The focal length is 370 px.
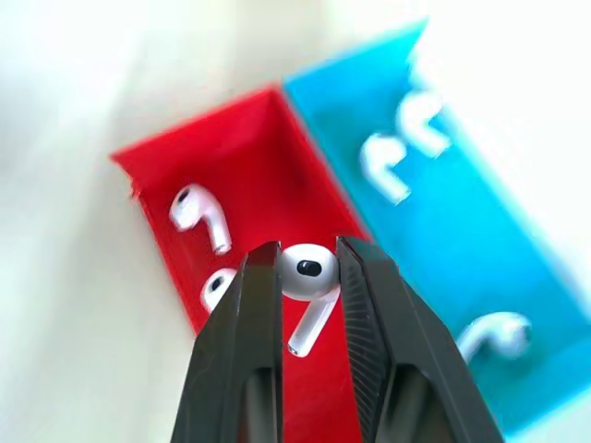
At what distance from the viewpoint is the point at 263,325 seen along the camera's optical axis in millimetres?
65

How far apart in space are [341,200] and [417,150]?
0.070 meters

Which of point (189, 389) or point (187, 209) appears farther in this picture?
point (187, 209)

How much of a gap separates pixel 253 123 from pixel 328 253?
0.400 feet

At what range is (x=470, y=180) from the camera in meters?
0.207

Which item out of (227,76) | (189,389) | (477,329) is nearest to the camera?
(189,389)

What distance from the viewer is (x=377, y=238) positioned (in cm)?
19.6

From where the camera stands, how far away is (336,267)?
3.80 inches

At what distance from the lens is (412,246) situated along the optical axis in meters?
0.196

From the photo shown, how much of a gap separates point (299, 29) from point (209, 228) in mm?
155

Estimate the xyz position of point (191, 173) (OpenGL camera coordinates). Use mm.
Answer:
(-57, 28, -209)

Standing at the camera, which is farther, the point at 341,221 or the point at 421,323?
the point at 341,221

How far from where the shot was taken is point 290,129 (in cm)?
18.9

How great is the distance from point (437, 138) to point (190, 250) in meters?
0.153

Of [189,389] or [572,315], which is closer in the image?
[189,389]

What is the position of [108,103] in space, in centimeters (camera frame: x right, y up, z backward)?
(-12.0, 7.8, -23.7)

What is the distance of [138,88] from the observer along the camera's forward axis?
240 mm

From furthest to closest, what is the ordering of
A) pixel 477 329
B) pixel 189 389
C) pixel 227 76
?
pixel 227 76
pixel 477 329
pixel 189 389

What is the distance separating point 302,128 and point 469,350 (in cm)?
13.1

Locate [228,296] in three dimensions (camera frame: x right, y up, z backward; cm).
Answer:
(-1.3, -1.5, -7.4)

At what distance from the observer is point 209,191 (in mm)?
205

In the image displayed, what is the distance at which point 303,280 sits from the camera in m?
0.095

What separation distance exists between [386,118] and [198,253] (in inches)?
5.27
